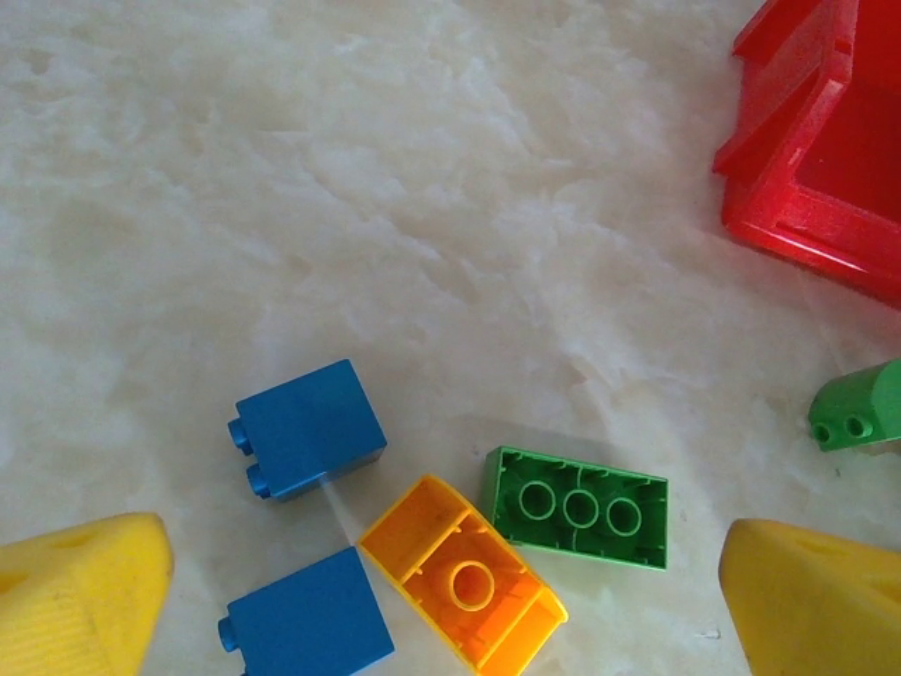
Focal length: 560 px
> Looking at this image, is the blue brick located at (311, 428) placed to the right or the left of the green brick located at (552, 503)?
Left.
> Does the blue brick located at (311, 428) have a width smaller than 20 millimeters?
No.
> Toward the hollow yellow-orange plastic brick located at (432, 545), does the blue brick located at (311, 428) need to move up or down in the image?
Down.
